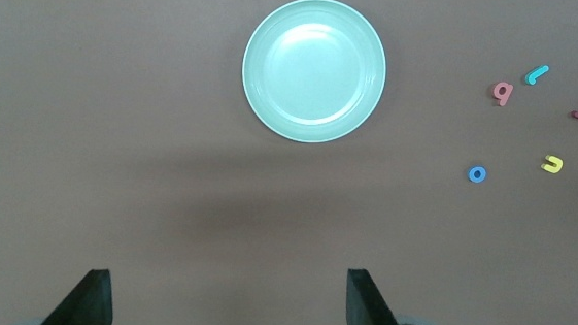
wrist view, fingers at the round pale mint-green plate at pixel x=315, y=56, up or down?
Answer: up
With 600 millimetres more along my pointing direction, would I still be short of the round pale mint-green plate at pixel x=315, y=56? (yes/no)
Answer: No.
Is the round pale mint-green plate at pixel x=315, y=56 positioned to the left or right of the gripper in this frame?
Answer: right
